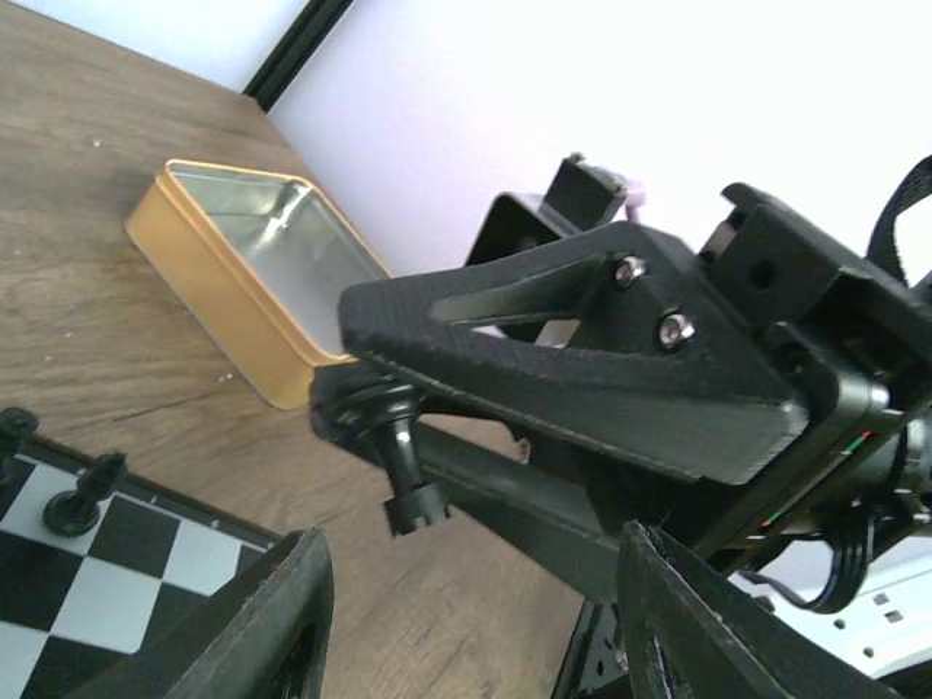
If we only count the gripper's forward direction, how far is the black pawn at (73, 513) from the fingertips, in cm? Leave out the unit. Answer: 10.4
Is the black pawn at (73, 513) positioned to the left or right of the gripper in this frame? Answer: left
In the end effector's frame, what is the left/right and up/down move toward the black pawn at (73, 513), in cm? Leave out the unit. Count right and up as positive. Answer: (-15.8, -7.9)
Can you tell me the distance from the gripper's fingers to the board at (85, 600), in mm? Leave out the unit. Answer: 201
